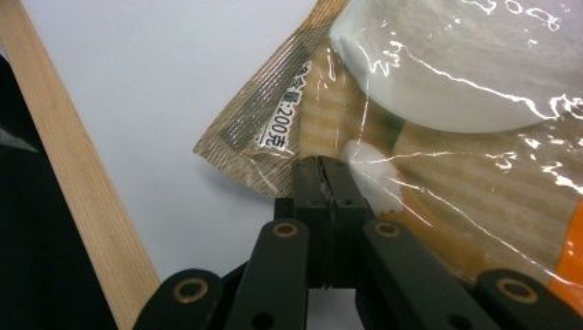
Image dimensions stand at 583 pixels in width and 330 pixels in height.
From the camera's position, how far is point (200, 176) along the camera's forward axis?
12.7 centimetres

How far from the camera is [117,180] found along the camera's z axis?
13.3 cm

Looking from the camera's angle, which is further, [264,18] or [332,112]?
[264,18]

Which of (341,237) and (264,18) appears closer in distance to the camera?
(341,237)

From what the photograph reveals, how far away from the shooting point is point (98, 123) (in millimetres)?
145

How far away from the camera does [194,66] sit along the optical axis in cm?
14.7

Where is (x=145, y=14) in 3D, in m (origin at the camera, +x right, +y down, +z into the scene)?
(-0.081, -0.083, 0.165)

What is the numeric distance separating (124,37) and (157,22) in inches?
0.78

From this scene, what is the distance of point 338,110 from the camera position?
0.10 meters

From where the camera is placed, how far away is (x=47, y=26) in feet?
0.57

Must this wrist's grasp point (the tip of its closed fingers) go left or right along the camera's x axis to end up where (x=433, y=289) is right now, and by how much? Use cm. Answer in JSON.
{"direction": "right", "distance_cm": 1.7}

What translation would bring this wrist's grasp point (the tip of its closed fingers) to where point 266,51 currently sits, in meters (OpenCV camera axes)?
(-0.021, -0.061, 0.031)

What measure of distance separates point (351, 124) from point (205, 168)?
0.07 metres

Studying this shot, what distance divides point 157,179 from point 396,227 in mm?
102

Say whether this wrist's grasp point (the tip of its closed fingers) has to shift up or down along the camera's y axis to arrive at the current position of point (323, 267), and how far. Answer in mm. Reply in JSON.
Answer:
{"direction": "down", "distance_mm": 19}

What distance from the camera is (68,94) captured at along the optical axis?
0.515 ft

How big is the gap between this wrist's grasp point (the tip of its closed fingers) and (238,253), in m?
0.04

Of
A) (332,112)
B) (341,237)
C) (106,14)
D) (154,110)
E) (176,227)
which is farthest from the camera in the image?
(106,14)

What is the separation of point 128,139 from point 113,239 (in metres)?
0.05

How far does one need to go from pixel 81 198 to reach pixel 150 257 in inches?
2.03

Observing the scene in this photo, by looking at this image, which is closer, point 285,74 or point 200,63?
point 285,74

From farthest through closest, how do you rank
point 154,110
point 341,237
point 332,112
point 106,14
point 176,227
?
point 106,14 → point 154,110 → point 176,227 → point 332,112 → point 341,237

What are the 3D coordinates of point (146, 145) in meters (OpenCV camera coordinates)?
(-0.066, -0.009, 0.137)

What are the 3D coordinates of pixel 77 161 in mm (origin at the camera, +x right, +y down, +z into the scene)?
(-105, -2, 146)

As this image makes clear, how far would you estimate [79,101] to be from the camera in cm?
15.2

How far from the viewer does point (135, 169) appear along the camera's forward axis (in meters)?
0.13

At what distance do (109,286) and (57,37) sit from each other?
14.4 centimetres
